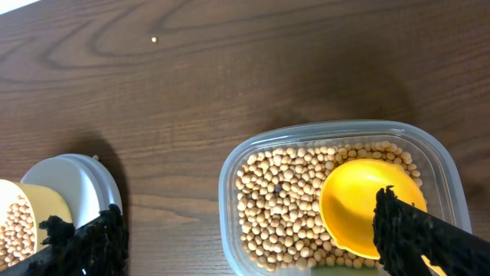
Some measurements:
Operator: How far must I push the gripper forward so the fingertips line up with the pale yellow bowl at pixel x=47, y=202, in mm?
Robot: 123 mm
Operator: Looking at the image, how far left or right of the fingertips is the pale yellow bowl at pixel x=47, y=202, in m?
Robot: 0.196 m to the left
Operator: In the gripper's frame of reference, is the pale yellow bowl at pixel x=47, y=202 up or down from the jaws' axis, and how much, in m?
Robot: 0.090 m down
